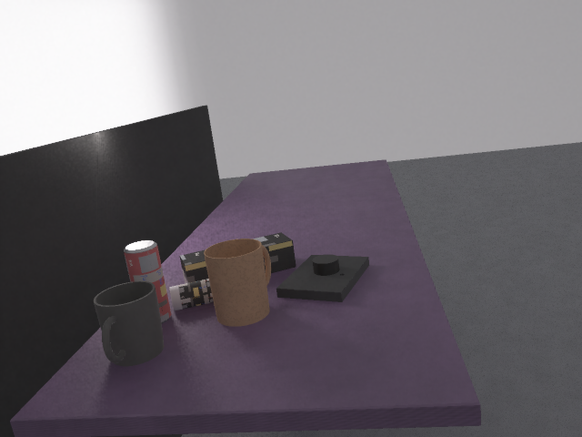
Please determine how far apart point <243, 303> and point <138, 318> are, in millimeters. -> 160
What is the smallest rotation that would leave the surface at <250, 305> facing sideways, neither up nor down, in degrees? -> 2
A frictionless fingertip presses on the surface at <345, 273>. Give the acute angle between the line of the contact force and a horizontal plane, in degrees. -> 89
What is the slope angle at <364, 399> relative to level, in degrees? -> 0
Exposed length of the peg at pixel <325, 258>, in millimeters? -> 23
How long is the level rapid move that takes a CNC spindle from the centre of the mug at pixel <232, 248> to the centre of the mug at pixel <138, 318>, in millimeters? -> 175
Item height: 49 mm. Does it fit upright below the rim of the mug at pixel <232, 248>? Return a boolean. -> True
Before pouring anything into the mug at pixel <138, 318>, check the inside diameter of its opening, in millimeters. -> 80
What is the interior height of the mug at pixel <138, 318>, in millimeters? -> 92
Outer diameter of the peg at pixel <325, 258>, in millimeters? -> 47
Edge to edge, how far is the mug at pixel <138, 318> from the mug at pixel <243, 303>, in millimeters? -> 86
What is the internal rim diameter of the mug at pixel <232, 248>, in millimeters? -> 89
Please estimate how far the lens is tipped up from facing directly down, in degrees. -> 75
